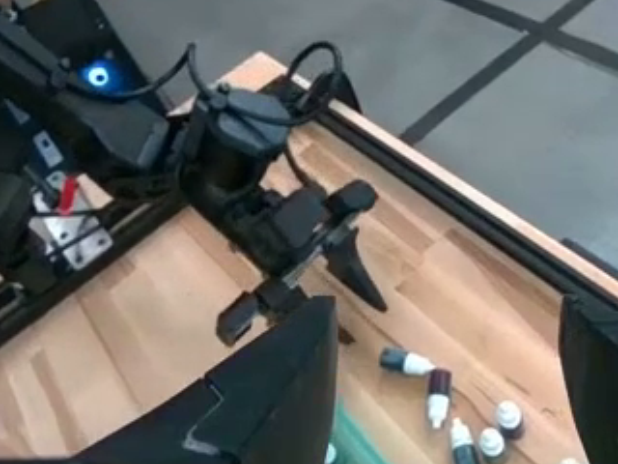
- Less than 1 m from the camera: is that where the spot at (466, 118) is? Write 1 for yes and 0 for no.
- 0
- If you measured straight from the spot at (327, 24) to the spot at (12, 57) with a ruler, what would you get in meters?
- 2.21 m
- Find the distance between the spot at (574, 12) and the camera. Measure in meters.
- 2.09 m
